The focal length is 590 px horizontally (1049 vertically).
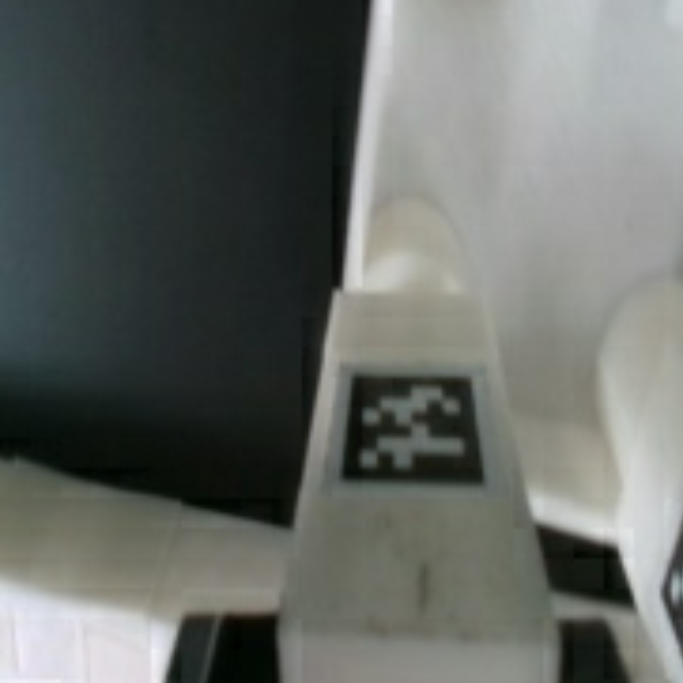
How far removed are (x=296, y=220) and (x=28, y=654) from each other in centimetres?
9.5

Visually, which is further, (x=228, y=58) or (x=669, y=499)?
(x=228, y=58)

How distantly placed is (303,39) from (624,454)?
0.322ft

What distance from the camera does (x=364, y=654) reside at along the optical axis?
0.064 meters

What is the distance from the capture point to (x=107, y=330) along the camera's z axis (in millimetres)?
173

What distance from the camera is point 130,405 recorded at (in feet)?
0.584

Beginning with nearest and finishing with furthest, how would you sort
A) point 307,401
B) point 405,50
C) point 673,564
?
point 673,564, point 405,50, point 307,401

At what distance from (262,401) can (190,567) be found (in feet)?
0.105

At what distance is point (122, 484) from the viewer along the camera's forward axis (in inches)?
7.24

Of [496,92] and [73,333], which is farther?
[73,333]

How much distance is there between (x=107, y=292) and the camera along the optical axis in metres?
0.170

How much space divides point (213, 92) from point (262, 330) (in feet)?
0.126

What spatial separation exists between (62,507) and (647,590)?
5.91 inches

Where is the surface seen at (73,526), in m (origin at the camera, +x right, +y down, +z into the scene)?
(-0.073, 0.028, 0.167)

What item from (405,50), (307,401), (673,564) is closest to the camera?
(673,564)

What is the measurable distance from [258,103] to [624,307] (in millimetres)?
101

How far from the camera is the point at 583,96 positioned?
14.6 cm

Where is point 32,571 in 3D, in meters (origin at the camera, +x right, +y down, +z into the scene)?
(-0.079, 0.033, 0.157)

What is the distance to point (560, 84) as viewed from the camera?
0.477 feet

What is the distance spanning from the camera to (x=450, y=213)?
155mm

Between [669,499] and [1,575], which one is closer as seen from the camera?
[669,499]

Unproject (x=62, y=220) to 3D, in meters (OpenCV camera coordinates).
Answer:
(-0.076, -0.019, 0.167)

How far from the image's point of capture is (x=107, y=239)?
167mm
